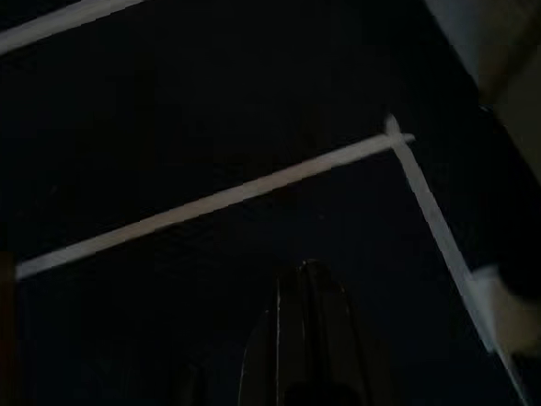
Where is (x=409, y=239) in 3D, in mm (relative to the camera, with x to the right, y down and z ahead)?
(171, 45, 456)

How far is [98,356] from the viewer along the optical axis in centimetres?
48.6

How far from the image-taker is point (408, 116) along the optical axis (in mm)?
497

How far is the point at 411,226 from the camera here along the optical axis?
46.0cm

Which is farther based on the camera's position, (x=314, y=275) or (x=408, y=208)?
(x=408, y=208)

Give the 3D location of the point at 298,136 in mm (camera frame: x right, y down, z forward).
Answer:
(38, -90, 510)

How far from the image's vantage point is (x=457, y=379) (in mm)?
414

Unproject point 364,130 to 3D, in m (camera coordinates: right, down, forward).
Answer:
(0.126, -0.097, 0.499)

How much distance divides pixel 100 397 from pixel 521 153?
0.619 meters

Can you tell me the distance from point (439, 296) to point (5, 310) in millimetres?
562

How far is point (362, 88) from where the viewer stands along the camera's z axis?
517 millimetres

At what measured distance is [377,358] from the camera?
0.238 feet

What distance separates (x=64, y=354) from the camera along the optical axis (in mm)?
494

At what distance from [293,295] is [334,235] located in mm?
389

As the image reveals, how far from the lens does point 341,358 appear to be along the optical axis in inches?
2.77

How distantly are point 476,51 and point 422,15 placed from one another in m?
0.094

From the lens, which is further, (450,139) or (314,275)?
(450,139)

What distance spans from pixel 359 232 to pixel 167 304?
26.4 cm

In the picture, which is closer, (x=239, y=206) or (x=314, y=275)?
(x=314, y=275)

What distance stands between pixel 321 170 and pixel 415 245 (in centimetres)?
14.9

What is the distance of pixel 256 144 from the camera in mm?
519
